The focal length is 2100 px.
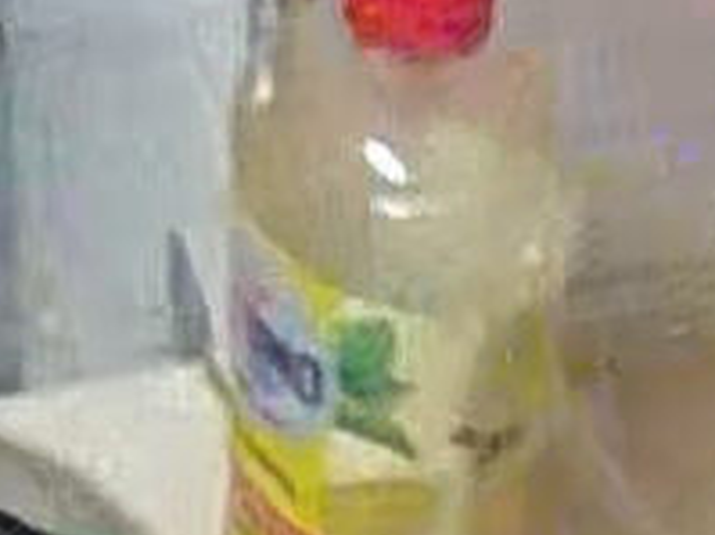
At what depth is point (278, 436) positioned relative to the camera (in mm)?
539

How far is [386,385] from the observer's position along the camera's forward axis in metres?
0.521

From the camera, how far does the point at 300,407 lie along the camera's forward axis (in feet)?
1.746

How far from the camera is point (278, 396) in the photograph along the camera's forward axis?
0.531 metres

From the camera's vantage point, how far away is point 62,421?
714mm

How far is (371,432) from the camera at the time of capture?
20.97 inches

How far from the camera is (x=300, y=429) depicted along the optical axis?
0.538m

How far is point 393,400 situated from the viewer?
524mm

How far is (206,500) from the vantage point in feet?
2.447
